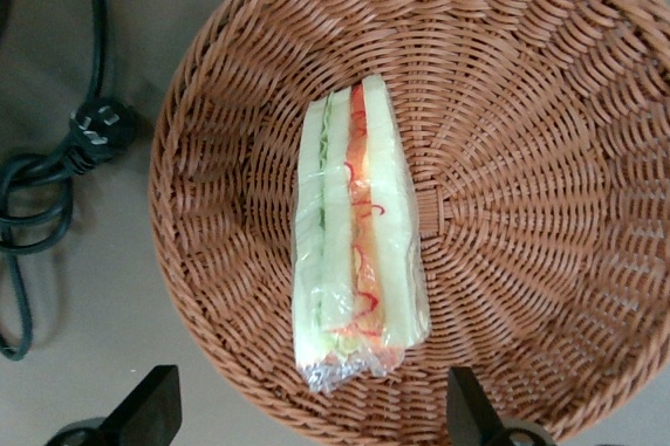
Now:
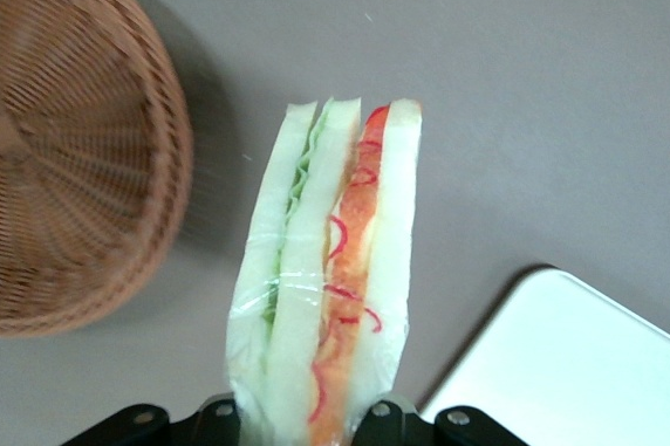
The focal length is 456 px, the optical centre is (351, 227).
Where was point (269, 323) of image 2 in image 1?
moved
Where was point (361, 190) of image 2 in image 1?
moved
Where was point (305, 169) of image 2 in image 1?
moved
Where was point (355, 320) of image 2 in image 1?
moved
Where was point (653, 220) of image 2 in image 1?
out of view
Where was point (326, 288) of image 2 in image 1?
moved
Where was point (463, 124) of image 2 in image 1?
out of view
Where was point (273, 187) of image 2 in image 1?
moved
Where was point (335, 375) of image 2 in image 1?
moved
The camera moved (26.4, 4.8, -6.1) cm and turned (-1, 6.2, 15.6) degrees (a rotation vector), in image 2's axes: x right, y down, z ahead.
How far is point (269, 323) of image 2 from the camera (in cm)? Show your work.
Match in image 1: it moved, so can't triangulate
Depth ≈ 11.6 cm
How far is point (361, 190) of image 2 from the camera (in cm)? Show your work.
Match in image 1: it moved, so can't triangulate
Depth ≈ 12.9 cm
